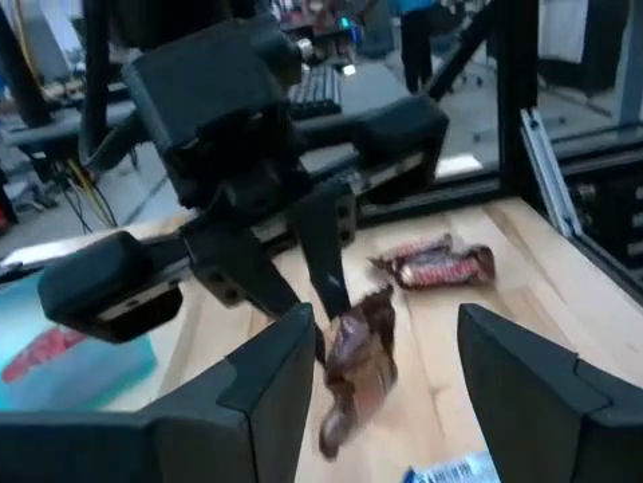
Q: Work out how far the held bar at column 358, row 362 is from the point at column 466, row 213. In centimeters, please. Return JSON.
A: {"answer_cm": 42.1}
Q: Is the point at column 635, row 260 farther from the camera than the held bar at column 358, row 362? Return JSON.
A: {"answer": true}
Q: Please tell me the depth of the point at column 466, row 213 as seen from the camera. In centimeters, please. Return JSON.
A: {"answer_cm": 52.9}
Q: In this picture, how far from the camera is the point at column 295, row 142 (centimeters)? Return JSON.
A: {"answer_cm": 19.5}
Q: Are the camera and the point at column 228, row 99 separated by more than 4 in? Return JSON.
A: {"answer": true}
